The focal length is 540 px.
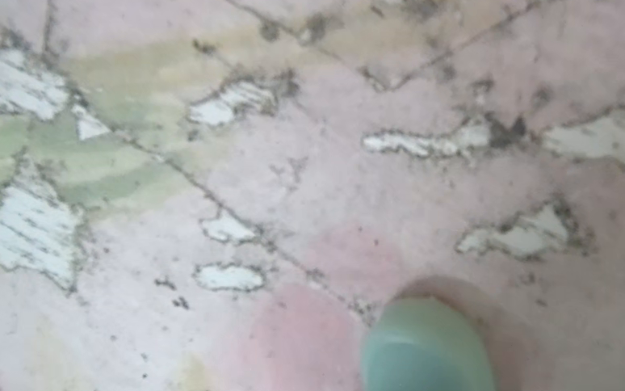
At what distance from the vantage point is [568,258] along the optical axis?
7.7 centimetres

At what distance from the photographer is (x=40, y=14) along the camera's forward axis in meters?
0.11

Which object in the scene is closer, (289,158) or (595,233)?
(595,233)

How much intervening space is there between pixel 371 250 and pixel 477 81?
3.3 cm

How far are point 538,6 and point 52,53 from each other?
88 millimetres

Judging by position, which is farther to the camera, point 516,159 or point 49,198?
point 49,198

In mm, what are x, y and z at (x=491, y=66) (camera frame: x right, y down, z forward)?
(26, -17, 75)

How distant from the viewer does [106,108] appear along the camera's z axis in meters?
0.11

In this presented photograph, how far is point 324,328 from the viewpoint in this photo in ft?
0.34

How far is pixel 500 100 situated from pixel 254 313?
0.200ft

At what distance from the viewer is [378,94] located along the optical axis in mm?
85

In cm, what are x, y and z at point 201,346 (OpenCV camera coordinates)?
(-2.1, 2.9, 11.9)

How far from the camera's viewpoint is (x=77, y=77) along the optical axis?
0.11 m

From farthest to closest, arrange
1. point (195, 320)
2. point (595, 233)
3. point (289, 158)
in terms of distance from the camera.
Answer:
point (195, 320)
point (289, 158)
point (595, 233)

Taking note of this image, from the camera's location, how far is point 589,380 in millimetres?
81

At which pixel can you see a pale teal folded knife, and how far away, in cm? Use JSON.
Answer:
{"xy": [430, 390], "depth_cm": 8.5}

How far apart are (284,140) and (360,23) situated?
2.3cm

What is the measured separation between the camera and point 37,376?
5.80 inches
